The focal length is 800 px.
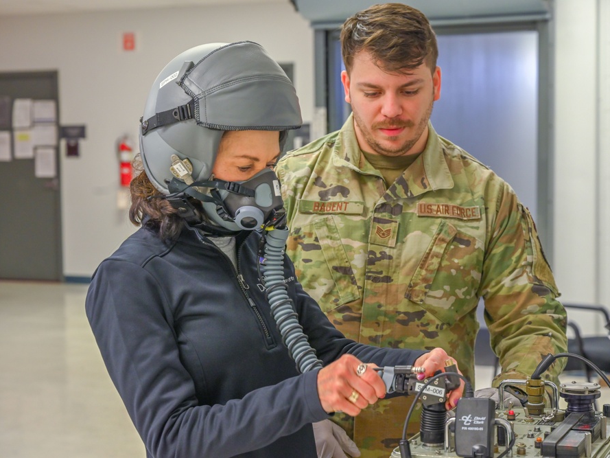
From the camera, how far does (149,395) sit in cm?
116

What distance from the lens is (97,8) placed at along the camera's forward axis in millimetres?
8317

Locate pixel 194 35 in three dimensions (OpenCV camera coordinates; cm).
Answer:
(-112, -195, 807)

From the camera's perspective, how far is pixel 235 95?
123 cm

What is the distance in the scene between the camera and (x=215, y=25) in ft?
26.2

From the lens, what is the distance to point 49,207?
8.89 meters

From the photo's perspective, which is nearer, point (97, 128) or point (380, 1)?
point (380, 1)

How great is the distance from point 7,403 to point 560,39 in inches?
159

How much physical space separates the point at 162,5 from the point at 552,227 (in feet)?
15.9

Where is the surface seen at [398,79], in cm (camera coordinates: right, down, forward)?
(21, -34, 181)

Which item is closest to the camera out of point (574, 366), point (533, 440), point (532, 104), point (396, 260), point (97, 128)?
point (533, 440)

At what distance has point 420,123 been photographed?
6.17ft

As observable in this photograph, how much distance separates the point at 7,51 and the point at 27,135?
94 cm

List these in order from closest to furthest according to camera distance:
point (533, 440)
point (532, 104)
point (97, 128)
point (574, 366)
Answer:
point (533, 440) → point (574, 366) → point (532, 104) → point (97, 128)

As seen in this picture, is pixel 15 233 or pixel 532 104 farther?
pixel 15 233

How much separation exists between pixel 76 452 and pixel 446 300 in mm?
2619

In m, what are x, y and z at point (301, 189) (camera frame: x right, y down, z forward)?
(-0.01, -0.10, 2.06)

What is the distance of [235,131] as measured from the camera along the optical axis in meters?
1.26

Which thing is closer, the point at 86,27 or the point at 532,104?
the point at 532,104

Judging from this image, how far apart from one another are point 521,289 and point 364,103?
57cm

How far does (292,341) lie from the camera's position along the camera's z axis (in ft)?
4.29

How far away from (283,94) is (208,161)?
16 cm

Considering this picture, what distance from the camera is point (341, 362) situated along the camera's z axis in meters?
1.11
